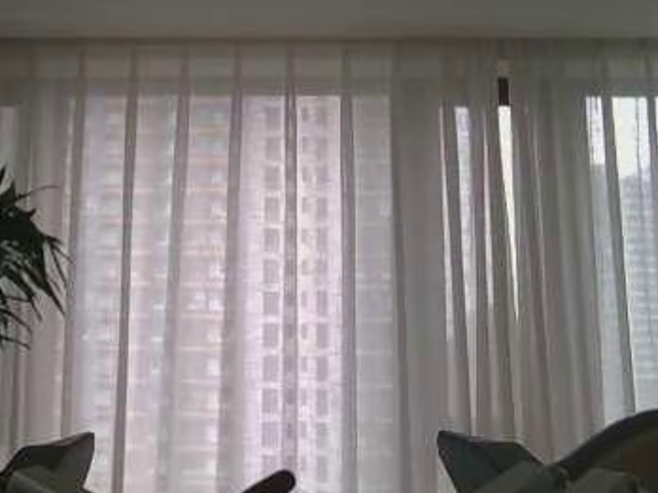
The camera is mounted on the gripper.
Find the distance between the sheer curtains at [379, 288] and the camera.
Its depth is about 2.59 metres.
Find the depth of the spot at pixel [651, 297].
Around 2.70 metres.
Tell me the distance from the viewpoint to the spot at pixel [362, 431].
Around 2.49 metres.
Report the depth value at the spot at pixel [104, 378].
Roughly 2.43 metres from the viewpoint.
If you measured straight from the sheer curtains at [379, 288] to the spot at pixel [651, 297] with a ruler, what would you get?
Straight line: 0.93 metres.
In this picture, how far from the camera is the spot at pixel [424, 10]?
Somewhere near 2.42 metres.
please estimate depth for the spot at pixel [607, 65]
Depth: 2.86 metres.
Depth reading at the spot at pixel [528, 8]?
Estimated at 2.43 metres.
